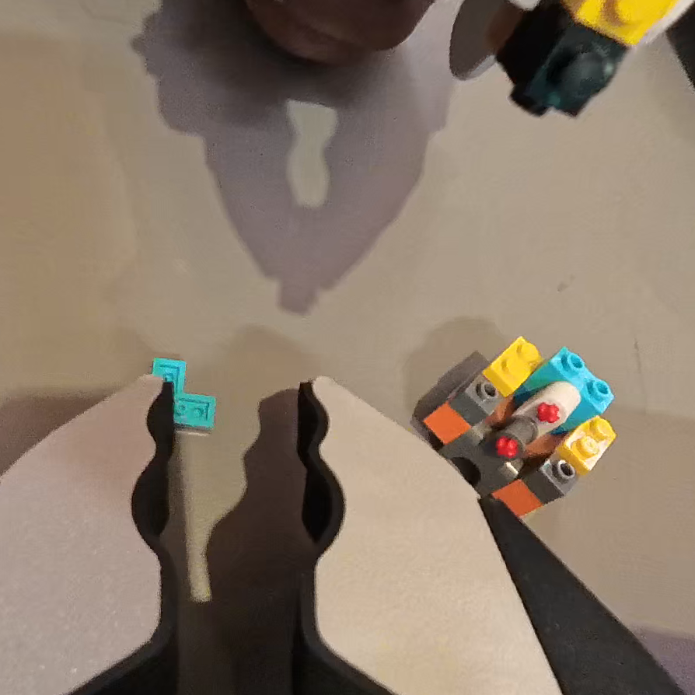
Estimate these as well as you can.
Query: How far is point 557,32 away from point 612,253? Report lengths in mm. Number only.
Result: 144
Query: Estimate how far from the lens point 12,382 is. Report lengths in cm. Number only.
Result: 14.0
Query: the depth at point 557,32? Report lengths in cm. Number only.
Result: 7.5
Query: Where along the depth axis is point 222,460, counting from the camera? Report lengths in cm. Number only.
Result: 14.8
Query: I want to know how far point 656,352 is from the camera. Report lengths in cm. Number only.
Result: 19.8
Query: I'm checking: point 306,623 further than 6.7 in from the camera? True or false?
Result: False
